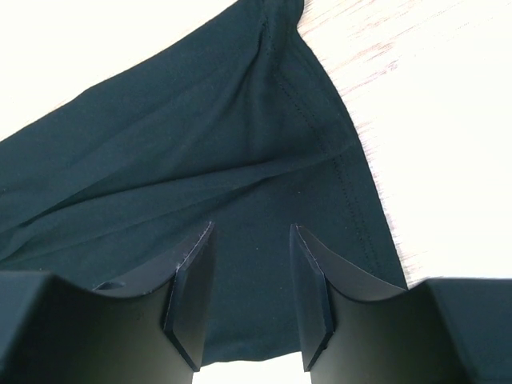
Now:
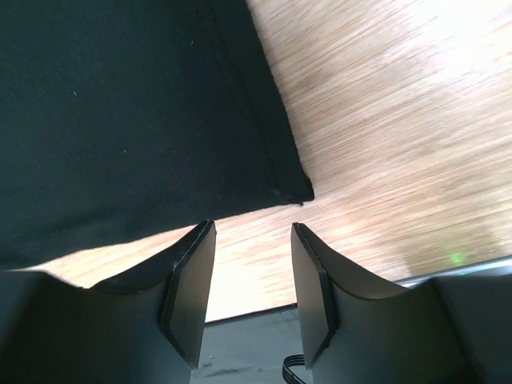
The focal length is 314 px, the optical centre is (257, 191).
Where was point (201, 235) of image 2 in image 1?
on the gripper
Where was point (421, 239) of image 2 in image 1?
out of view
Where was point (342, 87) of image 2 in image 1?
hidden
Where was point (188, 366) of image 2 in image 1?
on the gripper
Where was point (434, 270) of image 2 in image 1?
out of view
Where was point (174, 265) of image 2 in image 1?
on the gripper
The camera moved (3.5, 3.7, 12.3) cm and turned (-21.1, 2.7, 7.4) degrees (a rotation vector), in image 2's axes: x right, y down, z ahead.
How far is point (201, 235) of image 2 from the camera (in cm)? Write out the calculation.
In image 1: it moves with the camera, so can't triangulate
Estimated depth ≈ 11.8 cm
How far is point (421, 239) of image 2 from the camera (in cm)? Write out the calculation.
In image 1: out of view, so can't triangulate
Estimated depth ≈ 16.5 cm
